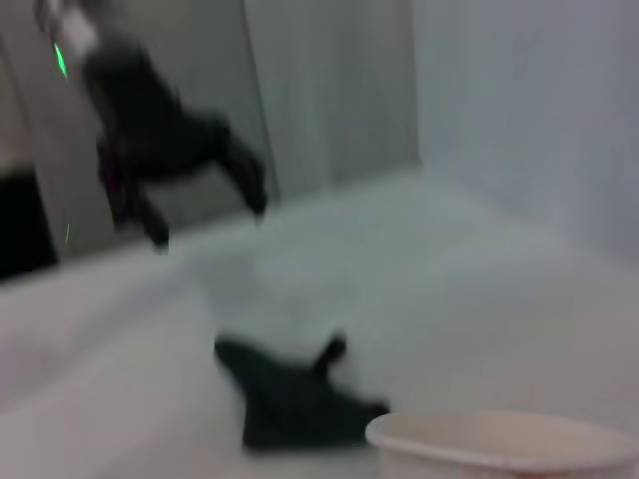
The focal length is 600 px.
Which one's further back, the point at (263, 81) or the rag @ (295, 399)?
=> the point at (263, 81)
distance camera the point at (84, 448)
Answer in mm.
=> ~414 millimeters
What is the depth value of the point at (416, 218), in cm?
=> ~64.9 centimeters
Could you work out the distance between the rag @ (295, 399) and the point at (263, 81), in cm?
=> ~85.7 centimeters
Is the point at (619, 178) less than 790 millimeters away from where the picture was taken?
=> yes
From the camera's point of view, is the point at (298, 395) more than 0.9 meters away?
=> no
